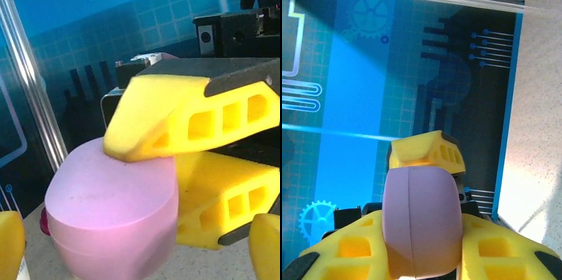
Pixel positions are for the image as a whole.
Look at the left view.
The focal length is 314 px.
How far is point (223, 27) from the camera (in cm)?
15.0
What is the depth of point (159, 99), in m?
0.11
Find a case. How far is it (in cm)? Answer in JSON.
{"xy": [115, 217], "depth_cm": 8.0}
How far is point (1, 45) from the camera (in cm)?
76.3
